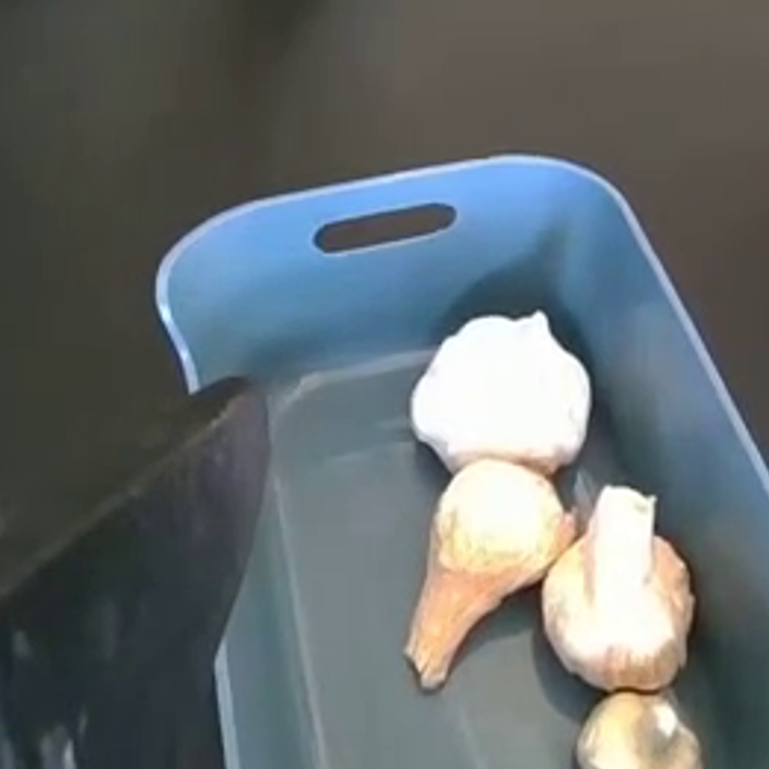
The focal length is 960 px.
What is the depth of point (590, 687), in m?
0.278
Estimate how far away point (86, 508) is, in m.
0.071
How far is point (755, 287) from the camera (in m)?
0.384
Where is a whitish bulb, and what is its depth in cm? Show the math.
Position in the image: (505, 396)
Edges: (413, 391), (587, 391)
Size in pixels = 587 - 413 = 174 px
Real size: about 5.7 cm
Depth = focal length * real size / size in pixels = 960 * 5.7 / 174 = 31.4 cm
